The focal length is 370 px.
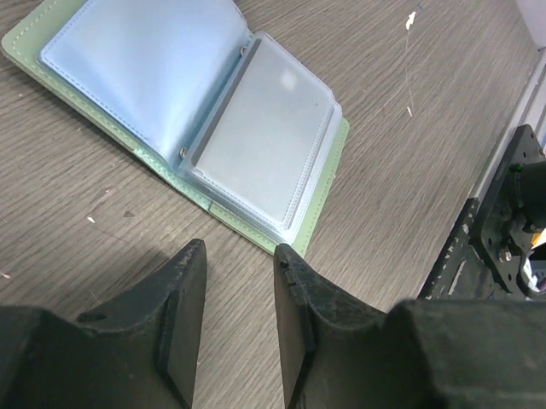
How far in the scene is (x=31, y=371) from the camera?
0.031 metres

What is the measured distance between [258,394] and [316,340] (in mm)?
129

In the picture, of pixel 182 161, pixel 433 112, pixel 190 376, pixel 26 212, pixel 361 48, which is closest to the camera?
pixel 190 376

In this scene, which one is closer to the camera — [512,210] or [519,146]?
[512,210]

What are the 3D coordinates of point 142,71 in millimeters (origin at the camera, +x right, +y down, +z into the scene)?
(-55, -56, 152)

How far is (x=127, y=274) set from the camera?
0.476ft

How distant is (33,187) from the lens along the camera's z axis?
0.424ft

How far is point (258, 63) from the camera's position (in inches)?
7.38

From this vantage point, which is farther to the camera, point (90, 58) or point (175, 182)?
point (175, 182)

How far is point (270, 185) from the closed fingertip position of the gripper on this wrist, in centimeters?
4.4

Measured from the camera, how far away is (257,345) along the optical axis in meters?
0.177

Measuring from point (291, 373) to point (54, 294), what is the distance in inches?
3.65

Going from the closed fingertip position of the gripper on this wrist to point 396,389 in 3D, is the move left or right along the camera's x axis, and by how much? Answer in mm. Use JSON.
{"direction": "right", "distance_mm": 27}

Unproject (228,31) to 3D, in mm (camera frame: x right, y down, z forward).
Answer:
(-23, -88, 185)

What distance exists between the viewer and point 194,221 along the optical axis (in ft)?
0.551

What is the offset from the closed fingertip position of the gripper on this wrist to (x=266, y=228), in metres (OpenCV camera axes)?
(0.011, -0.007, 0.025)

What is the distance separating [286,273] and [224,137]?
85 mm

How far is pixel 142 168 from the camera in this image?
157mm

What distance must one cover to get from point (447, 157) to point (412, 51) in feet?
0.308

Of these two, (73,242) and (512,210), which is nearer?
(73,242)

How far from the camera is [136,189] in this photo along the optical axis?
153 millimetres

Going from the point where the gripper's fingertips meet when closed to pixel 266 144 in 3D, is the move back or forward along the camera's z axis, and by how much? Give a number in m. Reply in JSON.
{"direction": "forward", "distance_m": 0.034}

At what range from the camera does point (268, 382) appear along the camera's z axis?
0.582ft

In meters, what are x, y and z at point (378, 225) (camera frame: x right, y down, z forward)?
(0.069, 0.014, 0.249)

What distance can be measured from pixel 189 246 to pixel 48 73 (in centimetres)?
8.4

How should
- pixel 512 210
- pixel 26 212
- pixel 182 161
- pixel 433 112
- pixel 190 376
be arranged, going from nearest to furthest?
pixel 190 376, pixel 26 212, pixel 182 161, pixel 433 112, pixel 512 210
